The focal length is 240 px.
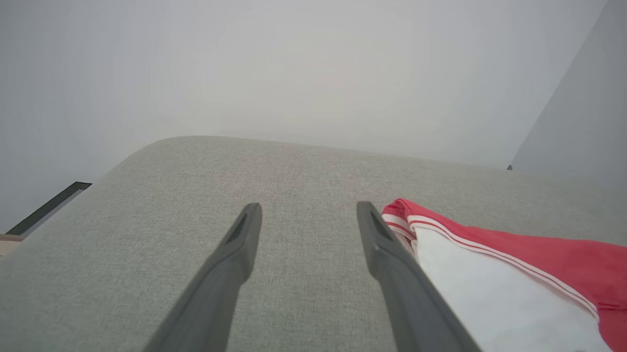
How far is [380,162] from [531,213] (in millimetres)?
213

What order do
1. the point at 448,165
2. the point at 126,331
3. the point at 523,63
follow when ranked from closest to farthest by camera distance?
the point at 126,331 < the point at 448,165 < the point at 523,63

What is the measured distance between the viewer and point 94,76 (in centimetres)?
64.2

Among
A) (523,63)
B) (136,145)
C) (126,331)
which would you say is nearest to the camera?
(126,331)

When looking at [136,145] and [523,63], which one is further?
[136,145]

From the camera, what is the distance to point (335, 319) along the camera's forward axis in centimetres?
18.2

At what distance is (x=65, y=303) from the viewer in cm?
17.7

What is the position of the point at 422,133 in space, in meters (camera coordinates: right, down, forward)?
(0.302, -0.092, 0.667)

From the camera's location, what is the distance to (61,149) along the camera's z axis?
2.560 feet

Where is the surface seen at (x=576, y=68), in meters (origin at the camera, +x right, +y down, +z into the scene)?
(0.684, -0.256, 0.589)

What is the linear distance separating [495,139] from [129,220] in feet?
2.726

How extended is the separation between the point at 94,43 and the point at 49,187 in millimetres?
613

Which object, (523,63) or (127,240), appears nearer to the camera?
(127,240)

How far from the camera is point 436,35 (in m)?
0.540

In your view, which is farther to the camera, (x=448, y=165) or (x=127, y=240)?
(x=448, y=165)

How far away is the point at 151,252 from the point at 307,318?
0.158 metres

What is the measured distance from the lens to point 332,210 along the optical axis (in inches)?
11.00

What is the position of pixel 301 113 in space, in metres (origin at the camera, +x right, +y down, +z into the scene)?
(-0.035, -0.147, 0.657)

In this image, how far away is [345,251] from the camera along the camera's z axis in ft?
0.765

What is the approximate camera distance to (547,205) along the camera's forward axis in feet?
1.096

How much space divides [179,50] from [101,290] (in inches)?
23.17

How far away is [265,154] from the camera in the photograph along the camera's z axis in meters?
0.400

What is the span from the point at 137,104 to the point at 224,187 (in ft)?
1.888
